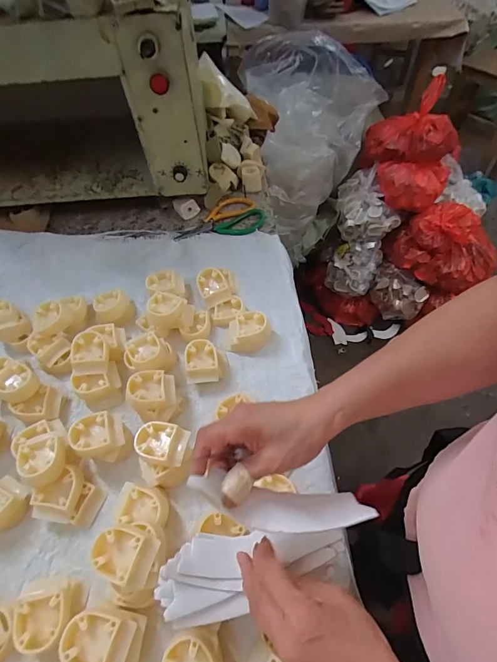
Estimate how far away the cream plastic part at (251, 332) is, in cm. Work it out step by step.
Endpoints: (226, 332), (271, 332)
Real size ≈ 7.0 cm
Size in pixels = 271 − 226 = 45 px
Focal length ≈ 370 px
Distance from the camera = focal length × real size / size in pixels = 370 × 7.0 / 45 = 57.6 cm
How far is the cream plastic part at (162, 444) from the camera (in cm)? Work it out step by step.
Endpoints: (133, 442), (189, 442)
Real size ≈ 6.8 cm
Size in pixels = 189 − 133 = 56 px
Distance from the camera = focal length × real size / size in pixels = 370 × 6.8 / 56 = 44.9 cm
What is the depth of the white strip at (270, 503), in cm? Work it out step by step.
Endpoints: (187, 483), (376, 517)
Real size ≈ 15.6 cm
Size in pixels = √((376 − 187)² + (517 − 483)²) = 192 px
Distance from the camera = focal length × real size / size in pixels = 370 × 15.6 / 192 = 30.1 cm
